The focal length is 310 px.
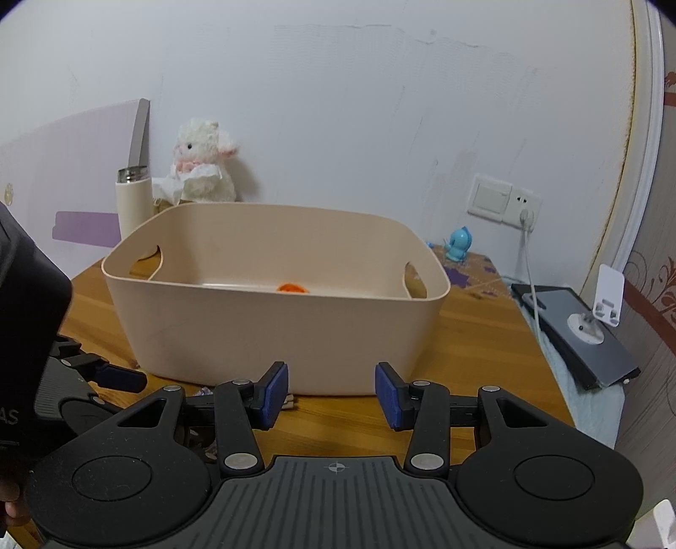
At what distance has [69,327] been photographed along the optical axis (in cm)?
28.9

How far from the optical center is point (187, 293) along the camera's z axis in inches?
7.73

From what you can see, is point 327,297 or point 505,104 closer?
point 327,297

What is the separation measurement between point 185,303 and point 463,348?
0.312m

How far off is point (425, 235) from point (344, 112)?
1.037ft

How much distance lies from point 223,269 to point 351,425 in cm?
26.3

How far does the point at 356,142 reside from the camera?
0.588 meters

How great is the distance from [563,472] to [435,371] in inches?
11.36

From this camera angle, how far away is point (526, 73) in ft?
1.442

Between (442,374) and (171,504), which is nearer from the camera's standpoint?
(171,504)

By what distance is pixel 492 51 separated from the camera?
43.2cm

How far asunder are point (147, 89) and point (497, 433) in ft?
2.912

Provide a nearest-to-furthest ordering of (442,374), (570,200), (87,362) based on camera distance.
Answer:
(87,362) → (442,374) → (570,200)

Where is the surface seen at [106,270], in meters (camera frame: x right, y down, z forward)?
(-0.191, -0.021, 0.209)

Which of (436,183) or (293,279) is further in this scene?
(436,183)

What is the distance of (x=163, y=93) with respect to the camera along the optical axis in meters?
0.556

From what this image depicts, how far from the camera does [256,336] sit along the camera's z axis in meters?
0.221

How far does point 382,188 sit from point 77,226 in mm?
823

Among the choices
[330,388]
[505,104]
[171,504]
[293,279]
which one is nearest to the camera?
[171,504]

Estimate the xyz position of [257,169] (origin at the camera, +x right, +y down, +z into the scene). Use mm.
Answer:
(-176, -278, 641)

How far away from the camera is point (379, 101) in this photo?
21.14 inches

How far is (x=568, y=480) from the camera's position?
4.2 cm

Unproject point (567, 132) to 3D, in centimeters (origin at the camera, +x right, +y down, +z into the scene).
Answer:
(50.1, -35.6, 48.2)
